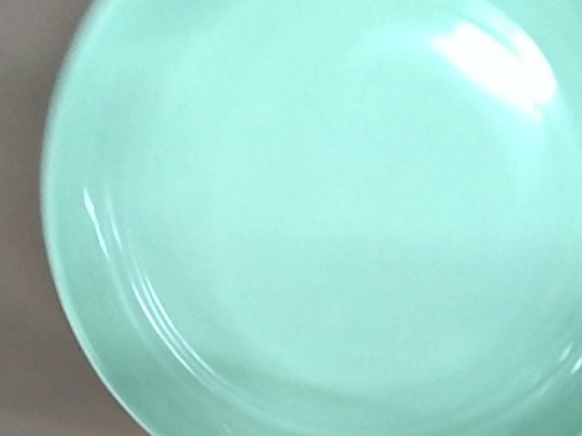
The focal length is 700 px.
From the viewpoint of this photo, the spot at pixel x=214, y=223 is 23.0 centimeters away.
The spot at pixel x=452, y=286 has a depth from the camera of 23.5 centimeters.
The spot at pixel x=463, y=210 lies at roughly 23.0 centimeters from the camera.
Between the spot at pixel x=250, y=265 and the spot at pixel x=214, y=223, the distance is 1.8 centimeters.
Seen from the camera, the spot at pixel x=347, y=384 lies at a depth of 24.1 centimeters.
